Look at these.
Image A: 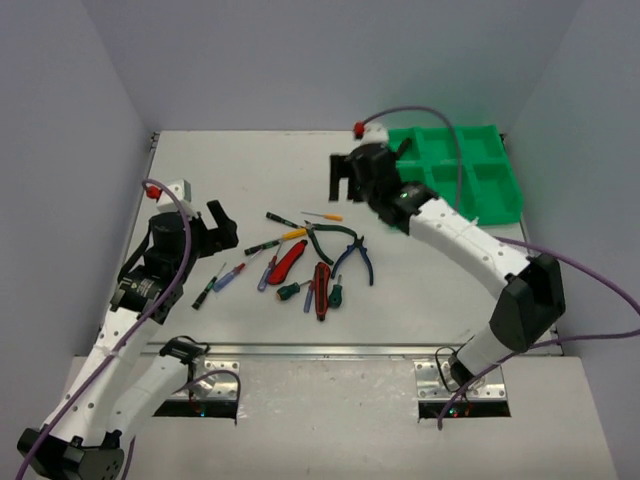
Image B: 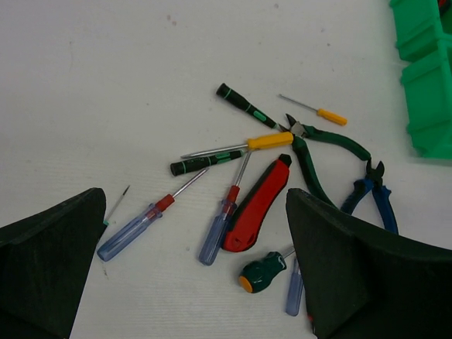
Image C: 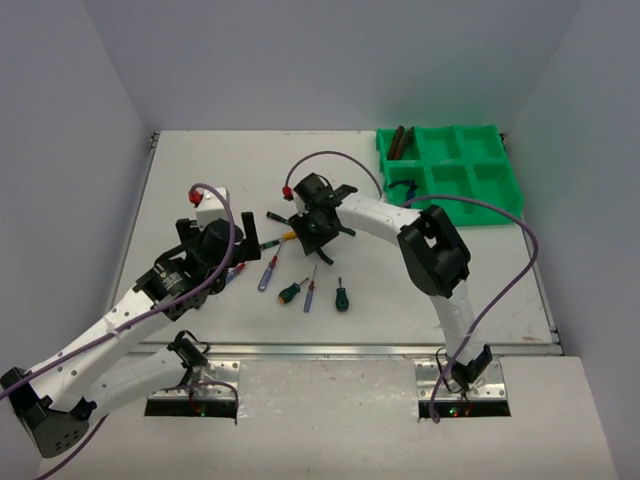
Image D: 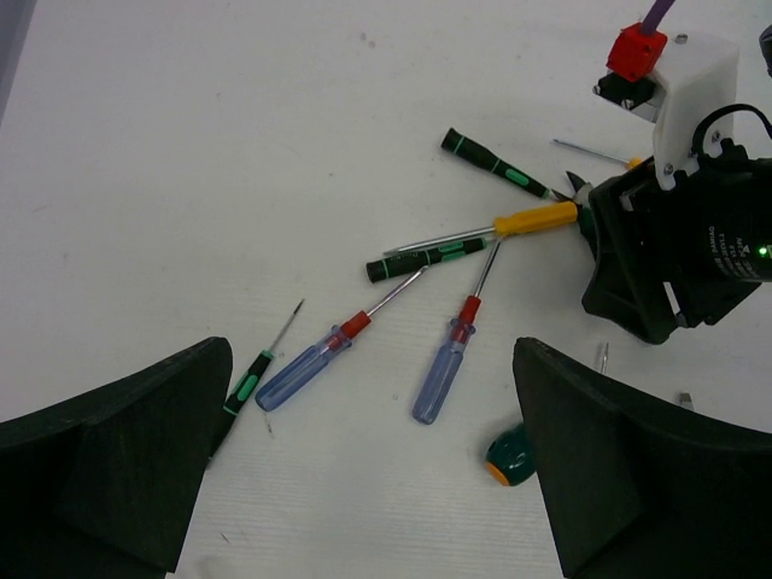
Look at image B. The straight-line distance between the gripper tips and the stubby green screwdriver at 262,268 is 24.7 centimeters.
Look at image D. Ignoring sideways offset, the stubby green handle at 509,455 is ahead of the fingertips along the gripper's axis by 3.8 centimeters.
